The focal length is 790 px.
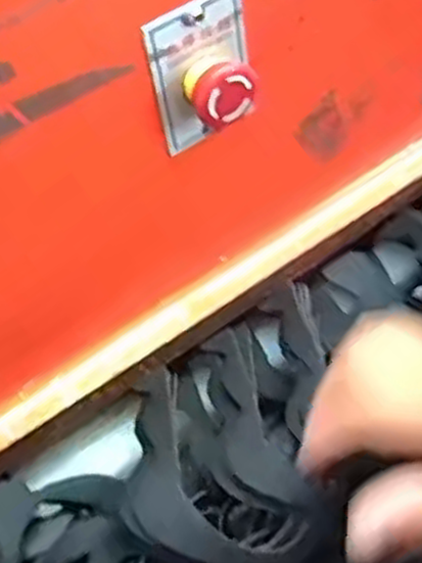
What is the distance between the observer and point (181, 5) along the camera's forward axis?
39.2 centimetres

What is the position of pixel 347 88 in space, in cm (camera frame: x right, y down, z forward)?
(9.1, -12.8, 51.4)

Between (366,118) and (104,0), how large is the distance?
0.239 meters

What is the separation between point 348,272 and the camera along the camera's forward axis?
0.598 m

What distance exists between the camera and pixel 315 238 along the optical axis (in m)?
0.565

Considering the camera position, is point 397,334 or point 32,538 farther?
point 32,538

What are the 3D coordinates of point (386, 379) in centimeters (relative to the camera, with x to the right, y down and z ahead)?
(8.3, 4.5, 38.7)

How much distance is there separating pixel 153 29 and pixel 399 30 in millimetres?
199

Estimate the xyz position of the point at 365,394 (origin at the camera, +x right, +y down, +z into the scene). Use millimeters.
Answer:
(72, 52, 385)

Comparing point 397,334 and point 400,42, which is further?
point 400,42

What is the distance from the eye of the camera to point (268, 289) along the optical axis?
56.5 centimetres

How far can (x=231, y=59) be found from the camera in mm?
427

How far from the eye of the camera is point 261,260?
559mm

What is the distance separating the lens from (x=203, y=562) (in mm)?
456

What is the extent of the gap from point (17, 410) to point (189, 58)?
24.3 centimetres

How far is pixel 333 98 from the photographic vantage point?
0.514 metres

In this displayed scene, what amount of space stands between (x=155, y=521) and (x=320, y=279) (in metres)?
0.217

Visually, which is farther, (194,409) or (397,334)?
(194,409)

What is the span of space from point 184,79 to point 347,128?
158 millimetres

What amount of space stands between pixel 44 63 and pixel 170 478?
24.2 cm

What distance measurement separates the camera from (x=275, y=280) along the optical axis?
22.26 inches
